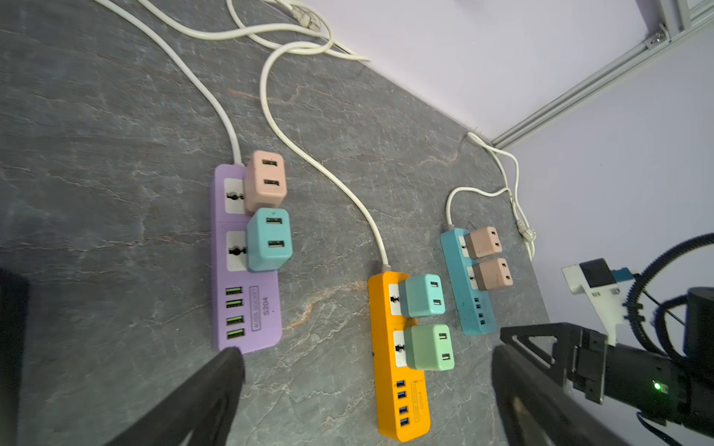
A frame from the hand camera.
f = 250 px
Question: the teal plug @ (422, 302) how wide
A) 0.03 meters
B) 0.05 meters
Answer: B)

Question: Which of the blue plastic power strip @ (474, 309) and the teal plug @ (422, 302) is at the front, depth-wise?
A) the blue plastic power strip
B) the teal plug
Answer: B)

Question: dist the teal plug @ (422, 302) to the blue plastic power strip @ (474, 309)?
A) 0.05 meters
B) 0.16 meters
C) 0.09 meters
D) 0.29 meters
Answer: B)

